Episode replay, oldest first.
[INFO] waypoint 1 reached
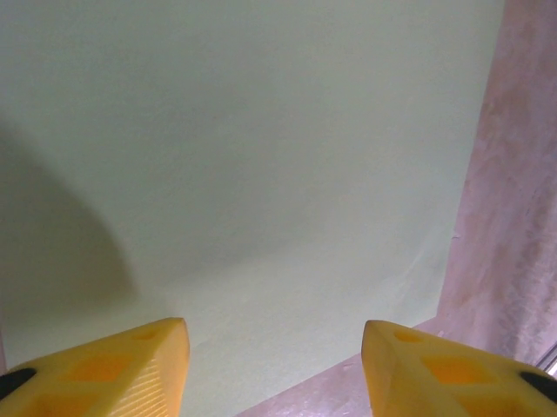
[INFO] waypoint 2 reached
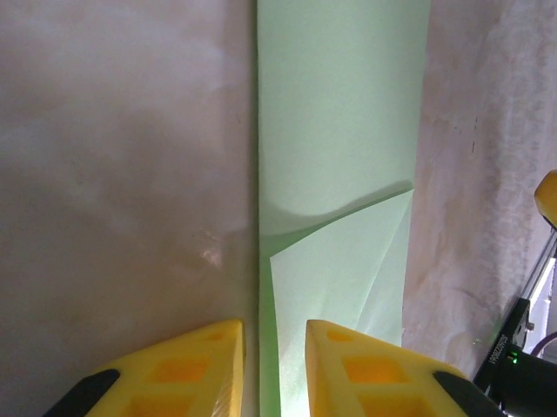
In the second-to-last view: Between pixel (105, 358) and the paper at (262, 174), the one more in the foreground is pixel (105, 358).
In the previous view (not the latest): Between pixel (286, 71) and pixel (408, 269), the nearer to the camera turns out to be pixel (286, 71).
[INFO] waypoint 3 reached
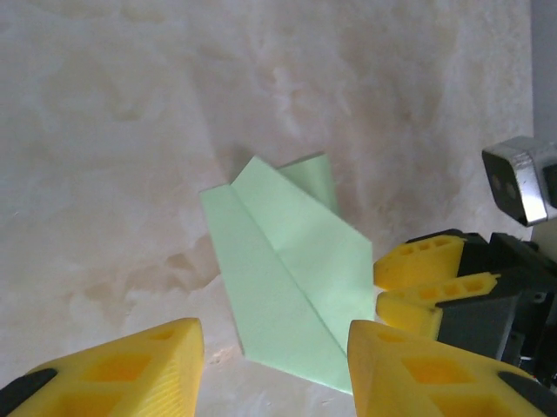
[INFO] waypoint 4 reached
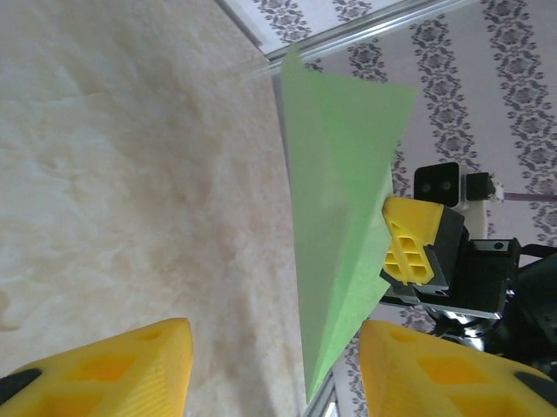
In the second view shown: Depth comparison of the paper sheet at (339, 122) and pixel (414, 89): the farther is pixel (414, 89).
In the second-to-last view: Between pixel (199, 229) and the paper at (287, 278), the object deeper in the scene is the paper at (287, 278).
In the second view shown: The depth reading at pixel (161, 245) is eight centimetres.
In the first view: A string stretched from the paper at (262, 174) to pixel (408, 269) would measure eleven centimetres.
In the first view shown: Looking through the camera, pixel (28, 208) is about seven centimetres away.
